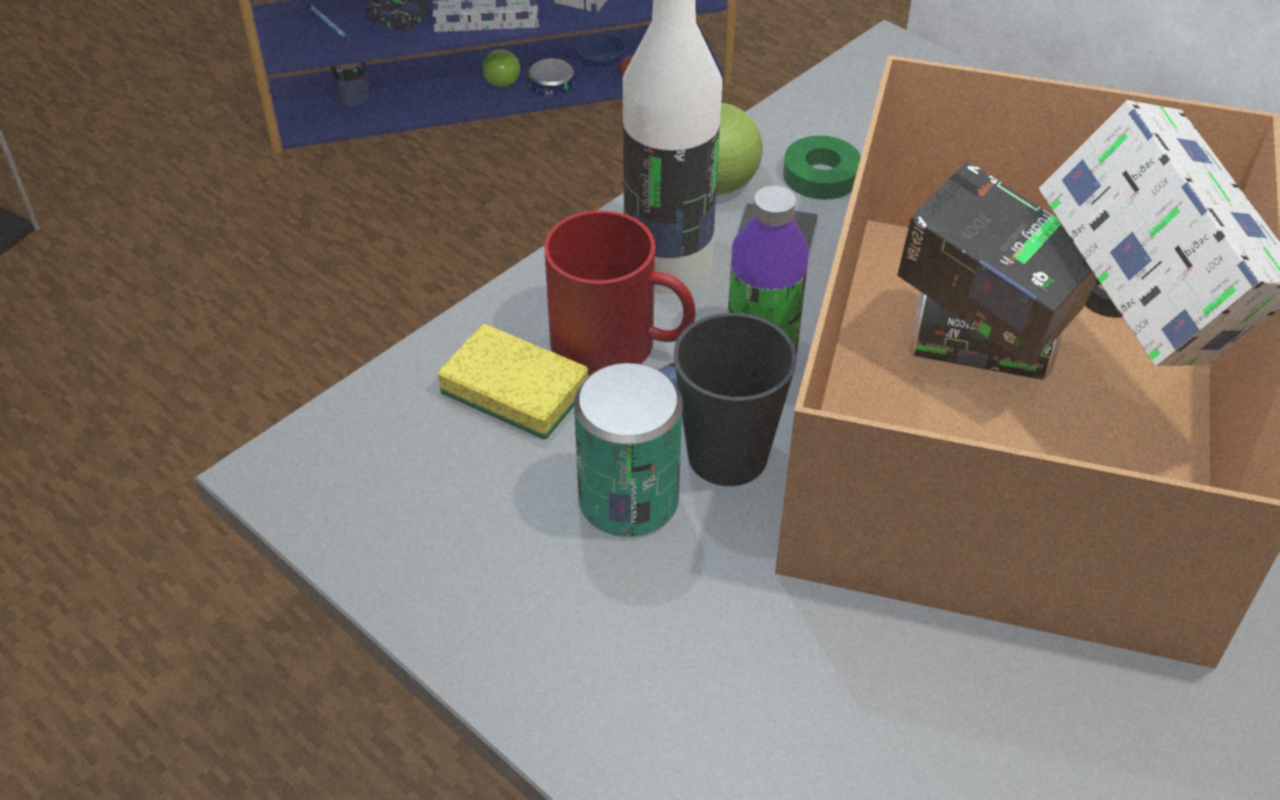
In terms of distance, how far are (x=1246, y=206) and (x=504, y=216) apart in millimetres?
1665

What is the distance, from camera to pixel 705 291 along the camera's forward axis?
3.972ft

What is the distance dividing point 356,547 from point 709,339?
294mm

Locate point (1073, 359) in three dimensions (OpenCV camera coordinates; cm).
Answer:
(34.8, -3.3, 115.3)

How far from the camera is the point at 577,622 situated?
3.226 ft

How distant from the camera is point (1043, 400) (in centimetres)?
112.2

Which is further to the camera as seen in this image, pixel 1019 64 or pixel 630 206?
pixel 1019 64

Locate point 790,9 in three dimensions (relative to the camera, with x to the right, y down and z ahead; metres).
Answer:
(0.307, -0.798, 2.934)

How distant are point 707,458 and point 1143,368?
0.373 meters

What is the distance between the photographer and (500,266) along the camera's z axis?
2.396 meters

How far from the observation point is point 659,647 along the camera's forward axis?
38.18 inches

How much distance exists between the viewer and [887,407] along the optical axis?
3.663 ft

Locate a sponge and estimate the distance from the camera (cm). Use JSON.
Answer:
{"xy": [512, 381], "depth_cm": 110.4}

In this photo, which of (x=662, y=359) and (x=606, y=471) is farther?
(x=662, y=359)

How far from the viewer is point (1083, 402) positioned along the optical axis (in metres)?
1.121

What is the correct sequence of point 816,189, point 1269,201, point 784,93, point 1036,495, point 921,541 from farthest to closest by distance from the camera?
point 784,93, point 816,189, point 1269,201, point 921,541, point 1036,495

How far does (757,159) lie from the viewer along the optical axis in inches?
49.76

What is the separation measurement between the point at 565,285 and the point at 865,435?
29.5 centimetres
